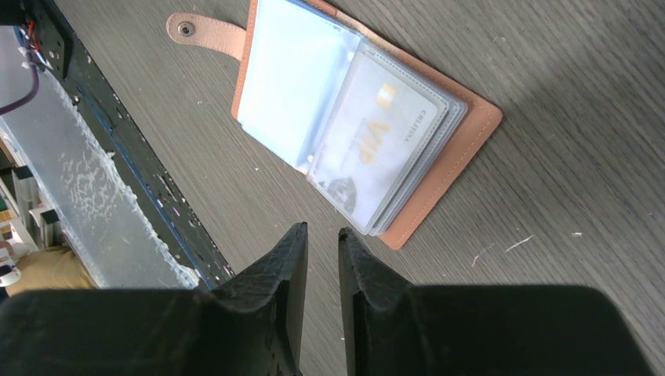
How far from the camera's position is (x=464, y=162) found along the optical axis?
0.551ft

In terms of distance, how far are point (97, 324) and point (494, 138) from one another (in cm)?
16.6

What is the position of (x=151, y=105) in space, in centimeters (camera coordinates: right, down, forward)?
(-17.5, -8.6, 33.4)

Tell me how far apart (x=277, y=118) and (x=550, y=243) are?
169mm

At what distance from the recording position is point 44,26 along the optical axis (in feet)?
1.304

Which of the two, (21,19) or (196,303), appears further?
(21,19)

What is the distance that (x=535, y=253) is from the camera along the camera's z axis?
6.52 inches

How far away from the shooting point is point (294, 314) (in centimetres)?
9.5

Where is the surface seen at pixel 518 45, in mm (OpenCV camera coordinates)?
(79, -61, 140)

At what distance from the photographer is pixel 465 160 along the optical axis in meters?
0.167

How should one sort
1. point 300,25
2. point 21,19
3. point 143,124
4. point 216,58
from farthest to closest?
point 21,19, point 143,124, point 216,58, point 300,25

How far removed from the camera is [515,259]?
0.568ft

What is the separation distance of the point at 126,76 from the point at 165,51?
0.086 m

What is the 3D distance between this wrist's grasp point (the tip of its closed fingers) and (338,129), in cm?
7.1

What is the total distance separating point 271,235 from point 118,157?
25.9 cm

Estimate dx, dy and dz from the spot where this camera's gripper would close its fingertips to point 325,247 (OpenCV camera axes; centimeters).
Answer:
(0.0, 2.3, 10.7)

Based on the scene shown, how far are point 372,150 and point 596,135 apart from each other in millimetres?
97

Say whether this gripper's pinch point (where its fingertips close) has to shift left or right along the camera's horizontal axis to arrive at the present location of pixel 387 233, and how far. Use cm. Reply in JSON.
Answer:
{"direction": "right", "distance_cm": 4.0}

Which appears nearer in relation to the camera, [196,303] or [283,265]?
[196,303]

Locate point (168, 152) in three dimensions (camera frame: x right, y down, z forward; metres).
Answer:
(-0.164, -0.041, 0.347)

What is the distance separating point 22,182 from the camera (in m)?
0.728

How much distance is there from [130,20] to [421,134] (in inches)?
11.53

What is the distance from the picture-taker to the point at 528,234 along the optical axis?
0.165m

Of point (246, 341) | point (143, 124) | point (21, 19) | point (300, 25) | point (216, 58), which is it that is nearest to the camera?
point (246, 341)

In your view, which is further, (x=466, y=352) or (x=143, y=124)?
(x=143, y=124)

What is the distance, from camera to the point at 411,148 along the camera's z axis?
0.168m

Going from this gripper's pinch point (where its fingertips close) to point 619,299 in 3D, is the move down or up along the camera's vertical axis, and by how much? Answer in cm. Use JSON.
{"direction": "down", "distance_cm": 3.0}
